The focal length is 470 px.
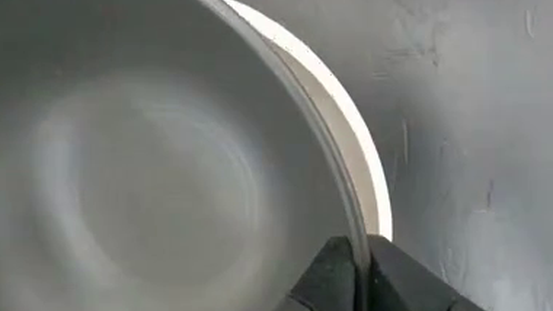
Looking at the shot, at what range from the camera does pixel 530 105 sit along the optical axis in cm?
18.3

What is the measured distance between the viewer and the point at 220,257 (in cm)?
15.2

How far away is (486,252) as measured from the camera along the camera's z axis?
0.637 feet

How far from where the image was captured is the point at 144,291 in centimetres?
15.9

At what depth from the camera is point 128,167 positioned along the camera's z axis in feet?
0.505

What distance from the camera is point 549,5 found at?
176mm

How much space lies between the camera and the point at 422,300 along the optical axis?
70 mm

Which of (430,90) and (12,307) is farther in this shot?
(430,90)

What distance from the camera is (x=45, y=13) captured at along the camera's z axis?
13.0 centimetres

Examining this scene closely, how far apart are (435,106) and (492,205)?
0.158 feet

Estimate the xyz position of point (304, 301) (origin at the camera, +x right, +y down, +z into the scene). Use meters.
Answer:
(0.004, 0.022, 0.071)

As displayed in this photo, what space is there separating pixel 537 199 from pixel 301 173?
0.119 metres

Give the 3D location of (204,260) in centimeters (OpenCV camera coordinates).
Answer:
(-2.3, 3.4, 15.4)

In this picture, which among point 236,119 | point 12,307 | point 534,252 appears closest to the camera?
point 236,119

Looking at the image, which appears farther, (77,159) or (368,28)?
(368,28)

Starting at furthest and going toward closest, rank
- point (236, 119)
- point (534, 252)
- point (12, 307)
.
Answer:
point (534, 252)
point (12, 307)
point (236, 119)

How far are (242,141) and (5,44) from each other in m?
0.071

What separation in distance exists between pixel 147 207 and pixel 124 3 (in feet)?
0.210

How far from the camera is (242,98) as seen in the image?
131 millimetres

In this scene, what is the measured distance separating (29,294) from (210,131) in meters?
0.083

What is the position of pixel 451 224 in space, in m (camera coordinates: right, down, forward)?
(0.075, 0.030, 0.196)

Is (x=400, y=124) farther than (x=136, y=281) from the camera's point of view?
Yes

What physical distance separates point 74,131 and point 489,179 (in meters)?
0.157
